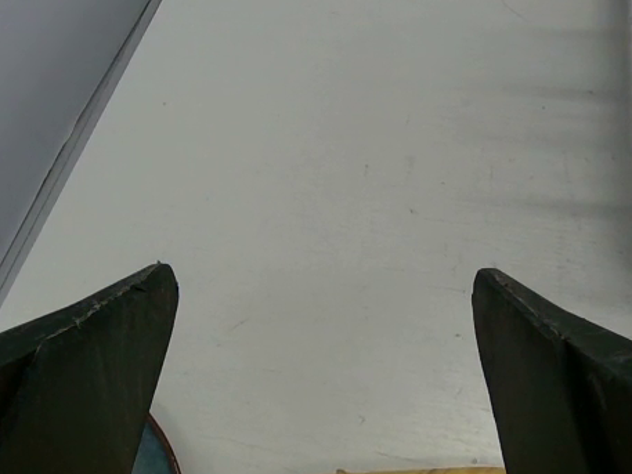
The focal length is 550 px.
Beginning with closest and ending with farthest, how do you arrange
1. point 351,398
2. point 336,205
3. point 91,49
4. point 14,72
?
point 351,398
point 336,205
point 14,72
point 91,49

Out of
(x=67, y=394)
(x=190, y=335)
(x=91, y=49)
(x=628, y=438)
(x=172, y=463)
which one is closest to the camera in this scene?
(x=628, y=438)

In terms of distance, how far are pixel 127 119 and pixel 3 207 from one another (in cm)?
12.1

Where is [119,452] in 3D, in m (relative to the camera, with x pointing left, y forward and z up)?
(0.041, 0.118, -0.046)

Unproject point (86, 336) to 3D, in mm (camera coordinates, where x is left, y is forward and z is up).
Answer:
(42, 103, -18)

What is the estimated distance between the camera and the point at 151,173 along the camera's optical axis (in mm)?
418

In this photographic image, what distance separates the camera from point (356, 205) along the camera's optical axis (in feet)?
1.24

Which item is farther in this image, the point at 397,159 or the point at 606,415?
the point at 397,159

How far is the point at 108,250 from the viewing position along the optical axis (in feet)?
1.28

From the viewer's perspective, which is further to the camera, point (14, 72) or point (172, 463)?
point (14, 72)

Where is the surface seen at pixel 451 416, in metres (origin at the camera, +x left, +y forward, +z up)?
(-0.076, 0.304, -0.100)

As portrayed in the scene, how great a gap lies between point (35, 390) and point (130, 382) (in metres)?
0.04

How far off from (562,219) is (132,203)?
30.3 centimetres

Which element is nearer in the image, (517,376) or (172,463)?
(517,376)

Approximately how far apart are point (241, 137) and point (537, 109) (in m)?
0.22

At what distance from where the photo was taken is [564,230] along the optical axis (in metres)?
0.34

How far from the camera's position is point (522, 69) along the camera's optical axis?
412mm

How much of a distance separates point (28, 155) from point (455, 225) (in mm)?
353

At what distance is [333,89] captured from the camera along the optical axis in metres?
0.43

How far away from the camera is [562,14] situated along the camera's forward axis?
432 millimetres

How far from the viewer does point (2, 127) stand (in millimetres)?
429

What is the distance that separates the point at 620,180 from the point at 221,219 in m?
0.28

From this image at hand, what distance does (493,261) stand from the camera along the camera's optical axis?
34.2 cm
